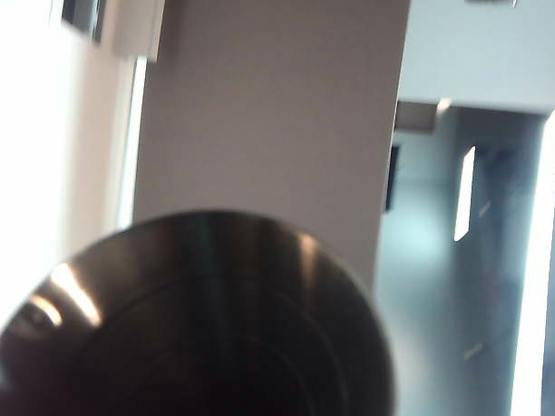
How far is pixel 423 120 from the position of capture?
2272 millimetres

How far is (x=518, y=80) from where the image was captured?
47.01 inches

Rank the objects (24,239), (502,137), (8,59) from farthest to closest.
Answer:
(502,137)
(24,239)
(8,59)

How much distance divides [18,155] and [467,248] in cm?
227.7

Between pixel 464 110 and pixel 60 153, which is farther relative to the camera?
pixel 464 110

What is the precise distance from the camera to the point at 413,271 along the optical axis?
2.290m

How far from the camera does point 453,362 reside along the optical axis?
2.257 meters

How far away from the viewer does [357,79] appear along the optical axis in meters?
0.482

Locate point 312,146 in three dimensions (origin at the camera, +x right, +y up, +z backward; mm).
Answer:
(42, 74, -490)

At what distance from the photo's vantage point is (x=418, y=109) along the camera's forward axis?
227.1cm

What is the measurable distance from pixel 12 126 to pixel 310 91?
0.308 metres

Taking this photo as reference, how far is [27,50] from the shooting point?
376 mm

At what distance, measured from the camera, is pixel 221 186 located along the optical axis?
0.506 meters

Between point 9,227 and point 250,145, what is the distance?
0.857 ft

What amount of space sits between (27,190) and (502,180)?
2.341 metres

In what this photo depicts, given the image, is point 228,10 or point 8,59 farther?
point 228,10

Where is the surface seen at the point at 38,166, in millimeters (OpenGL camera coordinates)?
(-235, 41, -409)
